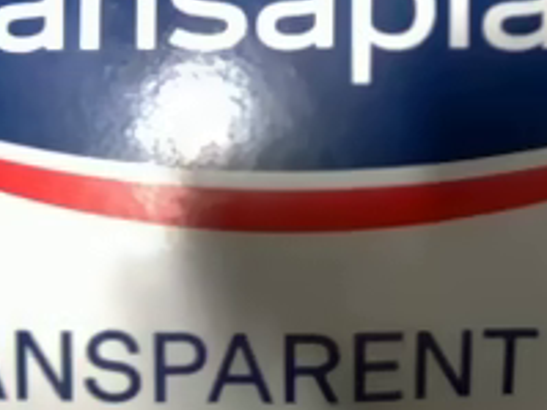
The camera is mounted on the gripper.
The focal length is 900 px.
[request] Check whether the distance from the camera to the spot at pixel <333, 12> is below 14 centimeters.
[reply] Yes.
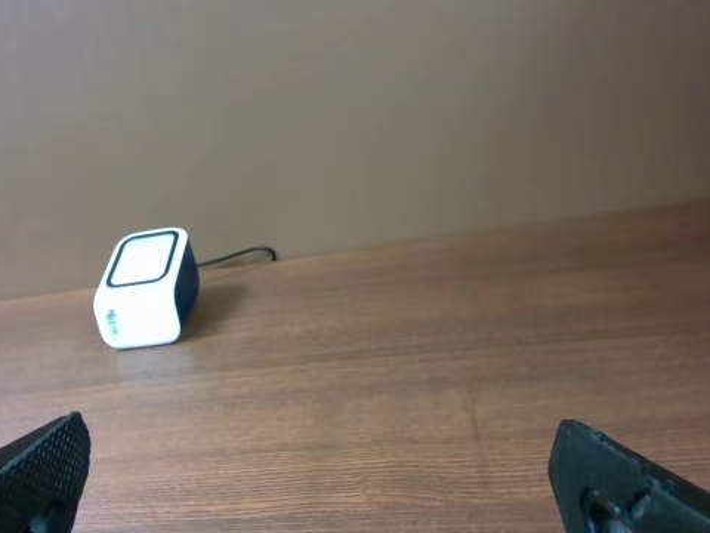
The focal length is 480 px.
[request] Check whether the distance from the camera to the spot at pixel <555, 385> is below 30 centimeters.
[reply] No.
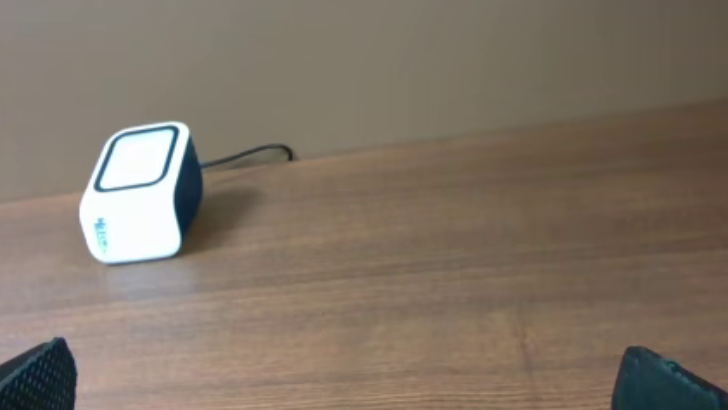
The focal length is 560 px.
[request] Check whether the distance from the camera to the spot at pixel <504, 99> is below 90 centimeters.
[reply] Yes.
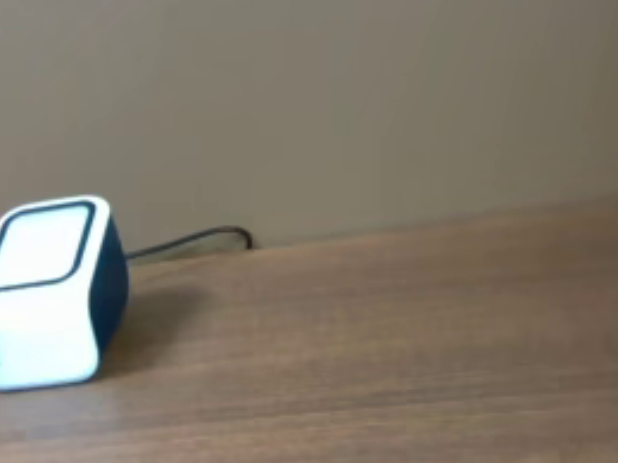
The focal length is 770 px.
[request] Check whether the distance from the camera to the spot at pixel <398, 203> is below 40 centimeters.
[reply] No.
